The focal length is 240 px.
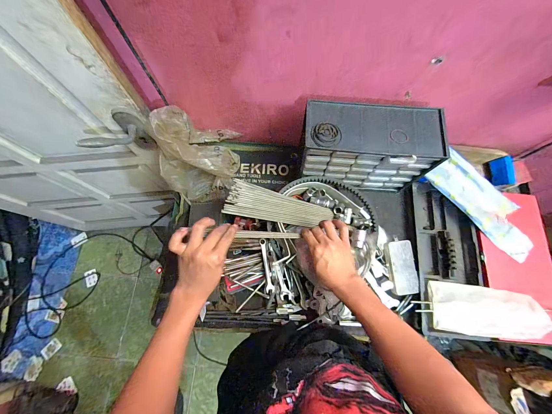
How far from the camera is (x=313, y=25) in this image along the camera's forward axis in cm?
40.5

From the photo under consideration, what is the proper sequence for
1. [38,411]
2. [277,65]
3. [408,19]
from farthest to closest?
1. [38,411]
2. [277,65]
3. [408,19]

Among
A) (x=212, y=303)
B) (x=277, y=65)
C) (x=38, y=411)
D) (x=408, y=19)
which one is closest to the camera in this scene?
(x=408, y=19)

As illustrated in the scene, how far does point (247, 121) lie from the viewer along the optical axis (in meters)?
0.663

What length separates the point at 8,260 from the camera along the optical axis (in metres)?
1.104

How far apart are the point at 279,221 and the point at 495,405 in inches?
48.57

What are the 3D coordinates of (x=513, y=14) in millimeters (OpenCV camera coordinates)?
(372, -302, 375)

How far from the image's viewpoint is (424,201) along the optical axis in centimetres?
66.7

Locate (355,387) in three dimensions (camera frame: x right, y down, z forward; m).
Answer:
(0.111, 0.251, 0.334)

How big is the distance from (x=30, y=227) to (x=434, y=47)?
1.745 meters

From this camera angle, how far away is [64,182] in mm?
796

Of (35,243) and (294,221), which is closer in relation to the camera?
(294,221)

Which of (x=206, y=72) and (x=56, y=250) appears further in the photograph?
(x=56, y=250)

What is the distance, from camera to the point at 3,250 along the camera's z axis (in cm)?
108.2

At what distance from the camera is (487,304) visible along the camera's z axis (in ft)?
1.835

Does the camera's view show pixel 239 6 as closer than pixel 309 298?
Yes

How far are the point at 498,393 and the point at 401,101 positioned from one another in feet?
4.082

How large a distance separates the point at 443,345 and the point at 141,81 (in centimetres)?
163.0

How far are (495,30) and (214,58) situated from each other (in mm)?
499

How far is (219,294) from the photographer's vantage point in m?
0.575

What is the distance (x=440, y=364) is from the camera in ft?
1.058

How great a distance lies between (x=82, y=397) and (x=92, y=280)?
1.785 ft

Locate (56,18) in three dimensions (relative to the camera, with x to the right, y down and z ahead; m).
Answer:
(-0.304, -0.261, 0.331)
